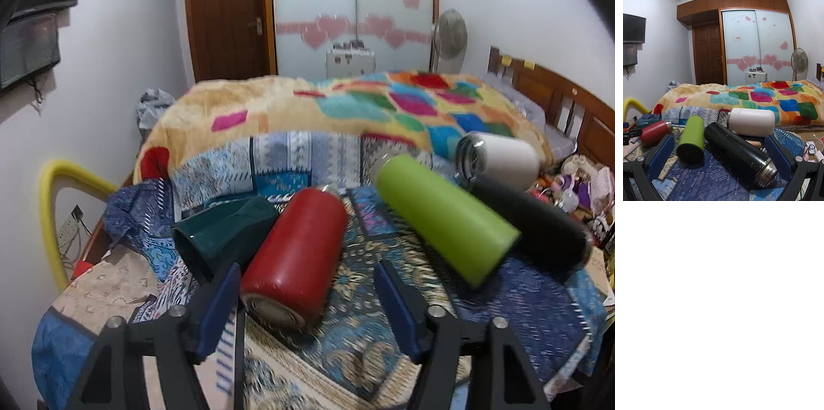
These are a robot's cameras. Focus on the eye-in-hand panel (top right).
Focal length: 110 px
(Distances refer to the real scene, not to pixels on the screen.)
<question>So how far is point (x=738, y=67) from point (x=780, y=172)?</question>
<answer>214.9 cm</answer>
<question>So how far is point (x=713, y=181) from point (x=690, y=88)?</question>
<answer>82.8 cm</answer>
<question>So how far is point (x=775, y=104) from point (x=740, y=145)?</question>
<answer>56.3 cm</answer>
